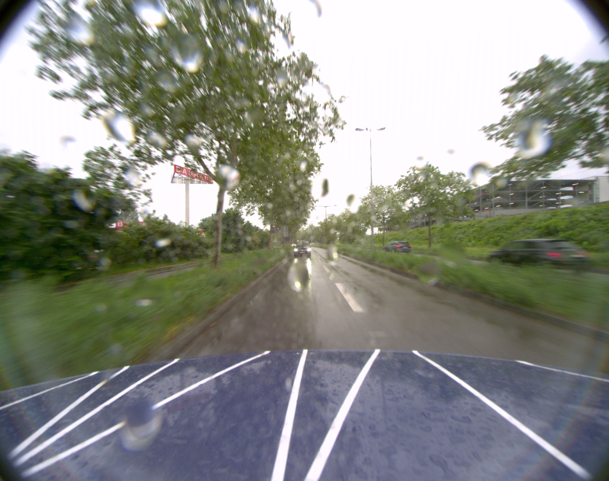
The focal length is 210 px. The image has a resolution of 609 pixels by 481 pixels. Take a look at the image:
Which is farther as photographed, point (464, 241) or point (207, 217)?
point (464, 241)

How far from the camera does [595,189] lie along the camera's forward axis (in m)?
71.5

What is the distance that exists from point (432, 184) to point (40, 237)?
1118 inches

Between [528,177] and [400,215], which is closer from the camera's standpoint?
[528,177]

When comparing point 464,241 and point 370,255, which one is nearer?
point 370,255

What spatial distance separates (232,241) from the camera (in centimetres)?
3053

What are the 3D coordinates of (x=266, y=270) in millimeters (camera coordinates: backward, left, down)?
(-11163, 2062, 1454)

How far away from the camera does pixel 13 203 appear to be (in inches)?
313

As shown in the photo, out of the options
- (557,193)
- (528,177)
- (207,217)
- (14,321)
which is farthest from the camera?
(557,193)

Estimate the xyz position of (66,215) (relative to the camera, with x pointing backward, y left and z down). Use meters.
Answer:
(-8.54, 9.57, -1.08)

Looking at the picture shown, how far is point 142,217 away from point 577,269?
23.2 meters

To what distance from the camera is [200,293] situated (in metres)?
5.06

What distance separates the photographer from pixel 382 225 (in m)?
42.2

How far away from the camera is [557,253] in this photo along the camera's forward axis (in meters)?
8.63

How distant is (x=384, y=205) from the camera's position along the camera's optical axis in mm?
34920

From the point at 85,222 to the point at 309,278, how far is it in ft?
33.8

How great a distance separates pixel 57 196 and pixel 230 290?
8104mm

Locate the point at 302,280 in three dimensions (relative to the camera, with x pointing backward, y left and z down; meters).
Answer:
(-9.11, 0.14, 1.61)

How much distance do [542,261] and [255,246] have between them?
38.7m

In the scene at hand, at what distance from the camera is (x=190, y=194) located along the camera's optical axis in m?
55.4

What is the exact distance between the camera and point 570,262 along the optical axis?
820 cm

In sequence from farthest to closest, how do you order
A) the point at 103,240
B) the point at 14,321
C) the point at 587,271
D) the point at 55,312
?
the point at 103,240 > the point at 587,271 > the point at 55,312 > the point at 14,321

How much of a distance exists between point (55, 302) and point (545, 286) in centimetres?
1009
